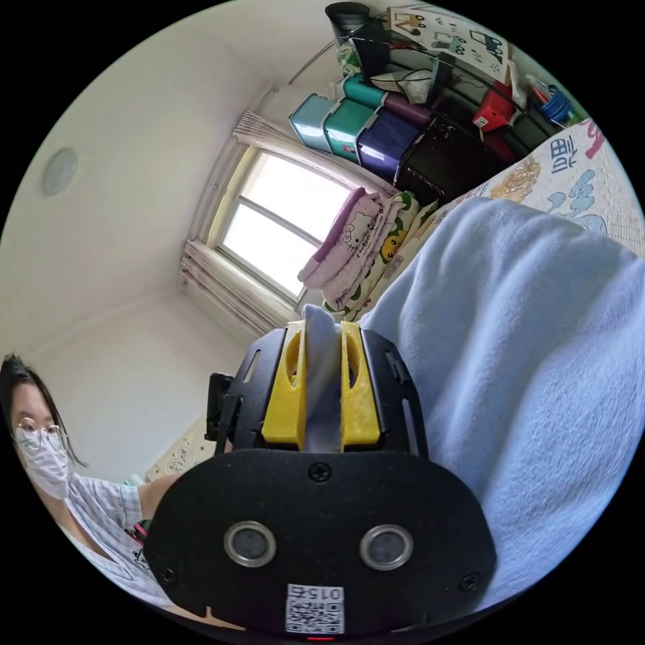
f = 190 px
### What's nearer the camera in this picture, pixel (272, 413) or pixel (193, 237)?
pixel (272, 413)

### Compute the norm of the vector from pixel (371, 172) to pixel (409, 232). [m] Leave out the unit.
0.87

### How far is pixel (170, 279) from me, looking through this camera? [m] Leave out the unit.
2.42

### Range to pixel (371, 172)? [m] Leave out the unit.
1.37

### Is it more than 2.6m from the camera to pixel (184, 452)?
No

